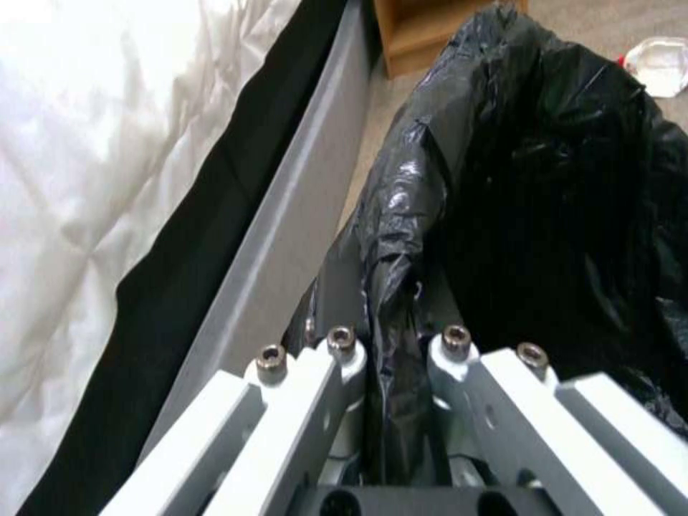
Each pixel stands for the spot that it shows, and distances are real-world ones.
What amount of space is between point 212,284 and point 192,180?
122mm

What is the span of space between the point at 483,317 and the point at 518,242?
1.44 inches

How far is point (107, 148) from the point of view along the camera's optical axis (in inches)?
12.21

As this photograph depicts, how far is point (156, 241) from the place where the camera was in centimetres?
39.9

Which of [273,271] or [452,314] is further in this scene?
[273,271]

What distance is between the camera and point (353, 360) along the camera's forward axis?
3.68 inches

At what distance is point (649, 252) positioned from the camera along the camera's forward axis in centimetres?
17.4

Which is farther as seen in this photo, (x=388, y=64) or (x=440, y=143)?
(x=388, y=64)

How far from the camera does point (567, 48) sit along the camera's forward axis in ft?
0.485

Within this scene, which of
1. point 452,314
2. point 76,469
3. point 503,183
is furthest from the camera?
point 76,469

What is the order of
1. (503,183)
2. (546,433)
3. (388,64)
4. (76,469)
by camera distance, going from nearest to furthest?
(546,433)
(503,183)
(76,469)
(388,64)

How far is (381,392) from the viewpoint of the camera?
0.091 metres

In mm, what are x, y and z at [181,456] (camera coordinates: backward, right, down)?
(-66, -31, 29)

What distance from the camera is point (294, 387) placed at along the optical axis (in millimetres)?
79

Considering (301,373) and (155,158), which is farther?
(155,158)

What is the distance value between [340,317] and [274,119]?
0.597m

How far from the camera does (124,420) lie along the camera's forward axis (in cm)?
36.1

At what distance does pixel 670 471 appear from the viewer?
0.195ft

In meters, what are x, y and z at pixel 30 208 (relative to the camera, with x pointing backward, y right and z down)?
(-0.252, -0.227, -0.026)

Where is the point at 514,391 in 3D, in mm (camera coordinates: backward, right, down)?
(-73, 37, 21)

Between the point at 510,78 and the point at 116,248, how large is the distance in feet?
1.122

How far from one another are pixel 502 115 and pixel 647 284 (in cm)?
11.2

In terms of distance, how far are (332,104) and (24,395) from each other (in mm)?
651
